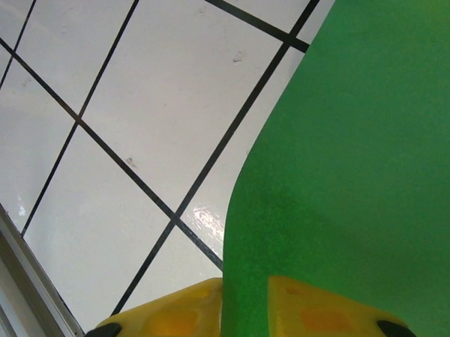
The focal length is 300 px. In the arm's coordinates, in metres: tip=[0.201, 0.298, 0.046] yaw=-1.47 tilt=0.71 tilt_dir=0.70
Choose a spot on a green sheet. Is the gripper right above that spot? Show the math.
Green sheet: at (355, 202)
Where the gripper would land: (271, 277)
Gap right in the image ≈ 0.032 m
Gap up in the image ≈ 0.028 m
Image right, in the arm's axes = (cos(yaw), sin(yaw)) = (cos(-1.47), sin(-1.47)) = (0.101, -0.995)
Image up, in the arm's axes = (-sin(yaw), cos(yaw)) = (0.995, 0.101)
Move = gap right × image right + gap up × image up = 0.032 × (0.101, -0.995) + 0.028 × (0.995, 0.101) = (0.031, -0.029) m
New position = tip + move = (0.201, 0.298) + (0.031, -0.029) = (0.232, 0.269) m
Distance to move = √(0.031² + (-0.029)²) = 0.042 m
Lined up (within 0.02 m)? 0.042 ≥ 0.02, so no
